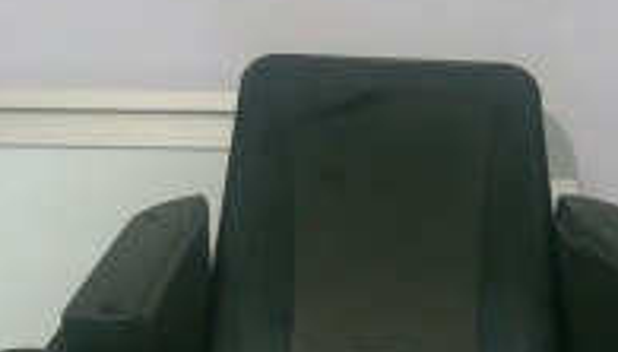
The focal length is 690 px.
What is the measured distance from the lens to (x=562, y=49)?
20.6 centimetres

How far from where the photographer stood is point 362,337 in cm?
8.4

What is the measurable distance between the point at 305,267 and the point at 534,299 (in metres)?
0.030

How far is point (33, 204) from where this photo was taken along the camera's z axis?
17.1 centimetres

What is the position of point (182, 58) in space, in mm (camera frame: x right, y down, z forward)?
(-37, -34, 207)

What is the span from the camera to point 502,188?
0.314ft

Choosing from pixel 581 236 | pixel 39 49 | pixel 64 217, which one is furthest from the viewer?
pixel 39 49

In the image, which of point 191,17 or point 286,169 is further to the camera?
point 191,17

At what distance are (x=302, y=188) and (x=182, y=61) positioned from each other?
0.396ft

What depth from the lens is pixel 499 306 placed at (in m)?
0.086

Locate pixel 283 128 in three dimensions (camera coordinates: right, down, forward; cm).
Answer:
(-0.4, -0.7, 10.3)

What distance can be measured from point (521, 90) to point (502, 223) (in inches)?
0.93

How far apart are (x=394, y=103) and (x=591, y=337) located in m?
0.044

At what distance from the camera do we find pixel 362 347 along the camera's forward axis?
8.4 centimetres

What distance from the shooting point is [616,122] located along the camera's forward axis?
189 millimetres

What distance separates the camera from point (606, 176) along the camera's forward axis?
0.589 feet

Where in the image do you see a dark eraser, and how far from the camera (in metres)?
[381,271], 0.089 metres

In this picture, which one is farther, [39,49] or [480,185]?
[39,49]
